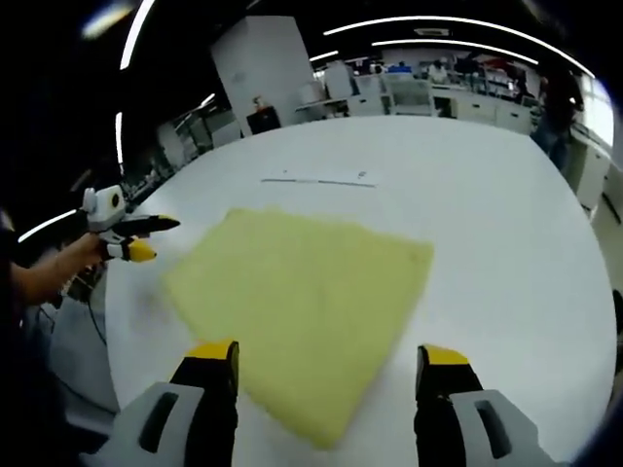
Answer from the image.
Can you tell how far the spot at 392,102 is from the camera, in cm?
approximately 162.1 cm
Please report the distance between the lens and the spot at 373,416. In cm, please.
approximately 11.2 cm
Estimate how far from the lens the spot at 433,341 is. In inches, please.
approximately 5.5 in
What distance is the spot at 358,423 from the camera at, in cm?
approximately 11.1 cm
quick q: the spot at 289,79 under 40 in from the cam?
no
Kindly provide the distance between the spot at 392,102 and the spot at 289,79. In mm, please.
approximately 1670 mm
